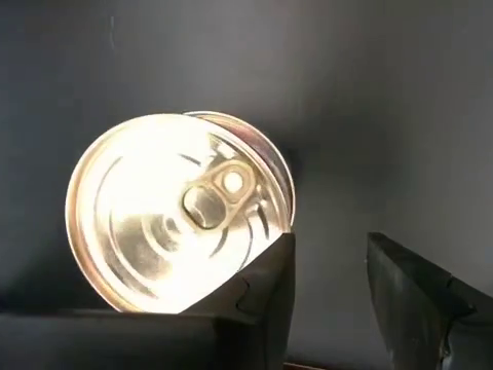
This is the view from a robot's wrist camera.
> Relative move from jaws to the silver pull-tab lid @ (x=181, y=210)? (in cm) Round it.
Left by 5 cm; up by 1 cm; forward by 2 cm.
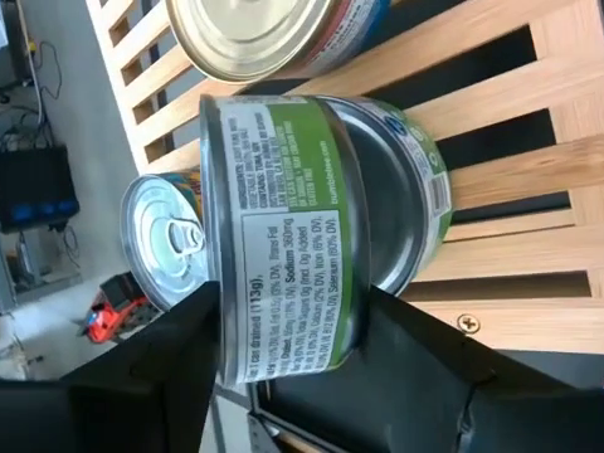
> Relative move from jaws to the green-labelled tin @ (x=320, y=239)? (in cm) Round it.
Right by 0 cm; up by 2 cm; back by 1 cm.
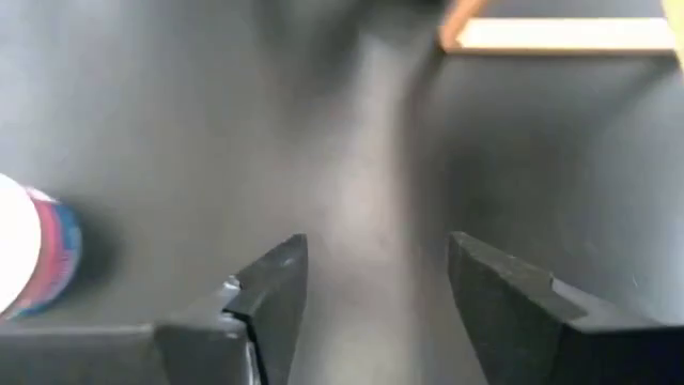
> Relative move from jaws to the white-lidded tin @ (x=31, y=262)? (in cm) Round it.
Left by 16 cm; down by 4 cm; forward by 5 cm.
